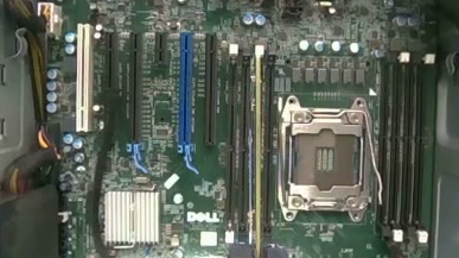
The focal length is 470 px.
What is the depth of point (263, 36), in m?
0.38
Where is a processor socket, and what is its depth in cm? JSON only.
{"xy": [324, 153], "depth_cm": 38.5}
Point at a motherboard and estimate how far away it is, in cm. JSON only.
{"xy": [222, 100], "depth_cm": 38.5}
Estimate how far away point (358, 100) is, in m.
0.39
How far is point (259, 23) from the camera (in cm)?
37.7
